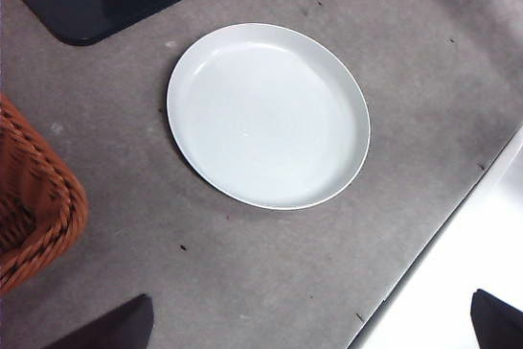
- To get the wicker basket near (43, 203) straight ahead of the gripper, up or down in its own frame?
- Down
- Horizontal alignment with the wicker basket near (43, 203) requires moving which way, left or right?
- Left
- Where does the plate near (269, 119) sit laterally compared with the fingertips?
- 4.2 centimeters to the left
